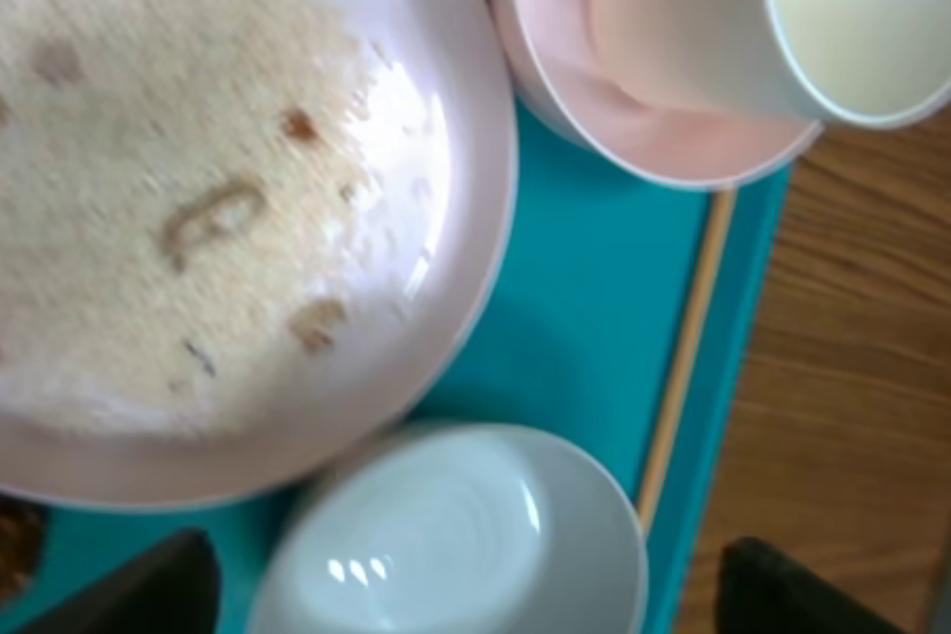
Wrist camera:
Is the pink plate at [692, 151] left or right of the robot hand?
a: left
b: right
b
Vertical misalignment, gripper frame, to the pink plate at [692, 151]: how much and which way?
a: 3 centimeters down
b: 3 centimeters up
b
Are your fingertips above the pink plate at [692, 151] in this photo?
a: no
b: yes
a
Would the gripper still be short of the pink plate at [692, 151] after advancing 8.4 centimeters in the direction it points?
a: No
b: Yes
b
